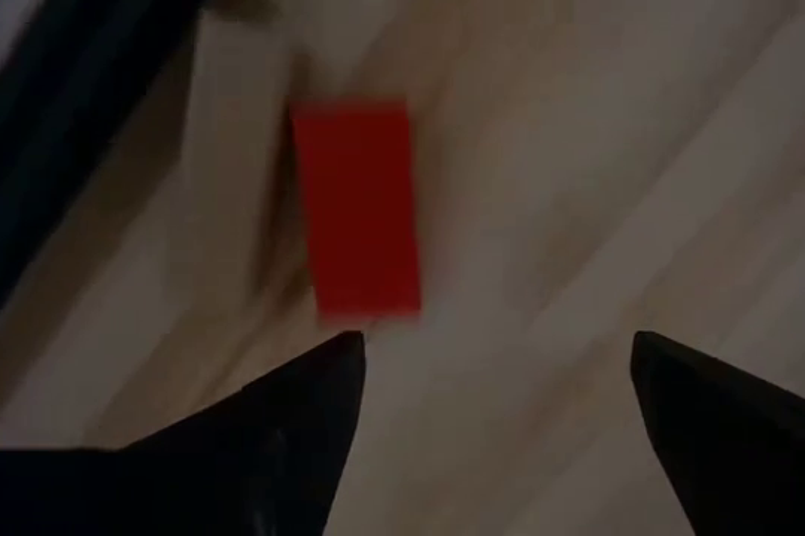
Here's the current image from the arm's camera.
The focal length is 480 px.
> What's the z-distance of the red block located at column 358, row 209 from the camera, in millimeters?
131 millimeters
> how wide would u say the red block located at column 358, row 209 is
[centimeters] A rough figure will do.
3 centimeters
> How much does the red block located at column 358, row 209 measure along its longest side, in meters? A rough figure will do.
0.06 meters
